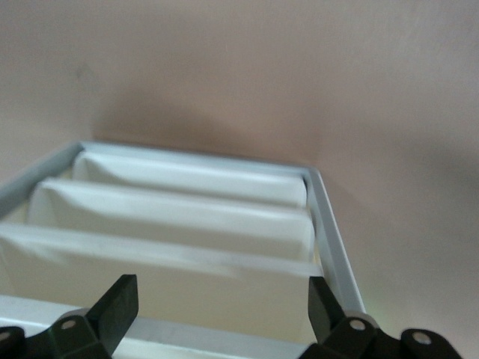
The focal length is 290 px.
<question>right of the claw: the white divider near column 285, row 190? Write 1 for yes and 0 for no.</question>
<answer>1</answer>
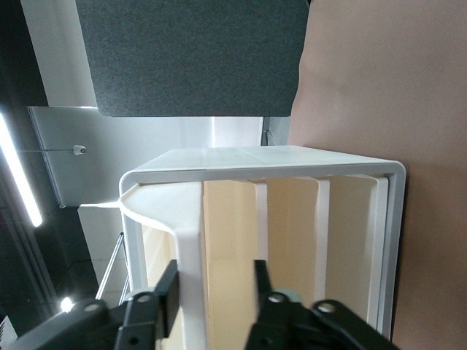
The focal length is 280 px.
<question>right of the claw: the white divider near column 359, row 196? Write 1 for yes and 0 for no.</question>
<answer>1</answer>
